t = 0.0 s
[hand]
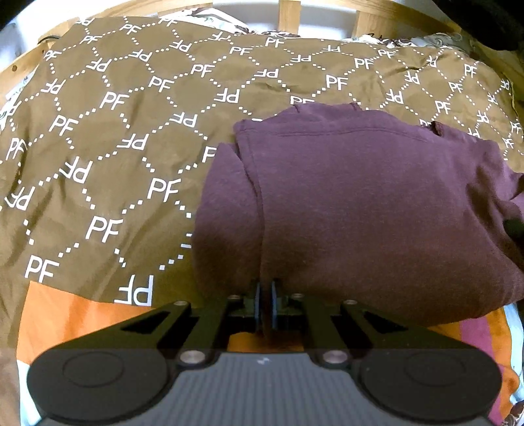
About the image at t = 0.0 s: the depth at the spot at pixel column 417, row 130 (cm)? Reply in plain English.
From where the picture was taken, the spot at pixel column 417, row 130 is about 25.6 cm away.
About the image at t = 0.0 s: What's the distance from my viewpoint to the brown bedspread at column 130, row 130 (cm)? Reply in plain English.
The brown bedspread at column 130, row 130 lies at roughly 23.1 cm from the camera.
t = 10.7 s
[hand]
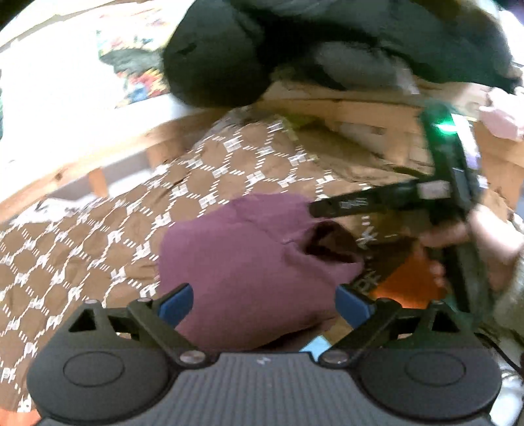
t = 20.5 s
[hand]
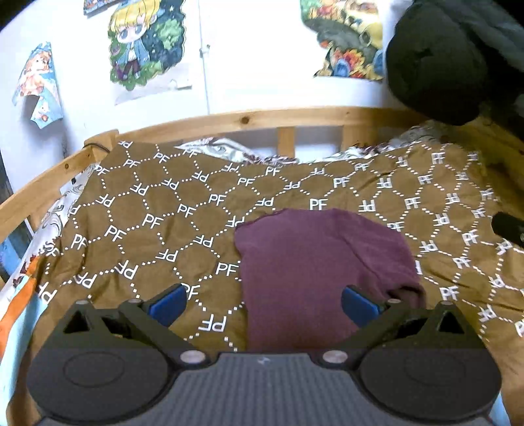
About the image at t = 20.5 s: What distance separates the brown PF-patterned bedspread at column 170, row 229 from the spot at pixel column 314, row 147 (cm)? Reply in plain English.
Measured point to point, the brown PF-patterned bedspread at column 170, row 229 and the spot at pixel column 314, row 147 are 47.6 cm apart.
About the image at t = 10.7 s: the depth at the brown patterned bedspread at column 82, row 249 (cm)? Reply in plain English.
The camera sees the brown patterned bedspread at column 82, row 249 at a depth of 37.8 cm.
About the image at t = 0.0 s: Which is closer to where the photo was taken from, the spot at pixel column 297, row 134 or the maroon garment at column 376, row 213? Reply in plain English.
Between the spot at pixel column 297, row 134 and the maroon garment at column 376, row 213, the lens is nearest to the maroon garment at column 376, row 213.
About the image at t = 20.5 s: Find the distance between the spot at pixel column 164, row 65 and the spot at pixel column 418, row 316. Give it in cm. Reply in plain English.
The segment joining the spot at pixel column 164, row 65 and the spot at pixel column 418, row 316 has a length of 75.2 cm.
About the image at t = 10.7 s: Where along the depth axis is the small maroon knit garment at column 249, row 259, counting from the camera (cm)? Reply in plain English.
The distance from the camera to the small maroon knit garment at column 249, row 259 is 30.7 cm.
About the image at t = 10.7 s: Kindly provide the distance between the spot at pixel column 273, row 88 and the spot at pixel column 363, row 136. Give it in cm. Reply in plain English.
A straight line from the spot at pixel column 273, row 88 to the spot at pixel column 363, row 136 would be 33.5 cm long.
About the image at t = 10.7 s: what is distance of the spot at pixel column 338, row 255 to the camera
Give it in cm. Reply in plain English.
The camera depth at the spot at pixel column 338, row 255 is 26.7 cm.
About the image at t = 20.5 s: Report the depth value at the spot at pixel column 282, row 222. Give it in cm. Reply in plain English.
From where the picture was taken, the spot at pixel column 282, row 222 is about 40.6 cm away.
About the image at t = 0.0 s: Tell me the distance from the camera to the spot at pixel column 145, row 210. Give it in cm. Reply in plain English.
Relative to the camera, the spot at pixel column 145, row 210 sits at a depth of 20.6 cm.
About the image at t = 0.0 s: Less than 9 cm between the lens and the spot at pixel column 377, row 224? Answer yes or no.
no
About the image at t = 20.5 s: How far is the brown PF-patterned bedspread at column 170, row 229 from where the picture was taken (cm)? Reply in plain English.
The estimated depth of the brown PF-patterned bedspread at column 170, row 229 from the camera is 39.9 cm.
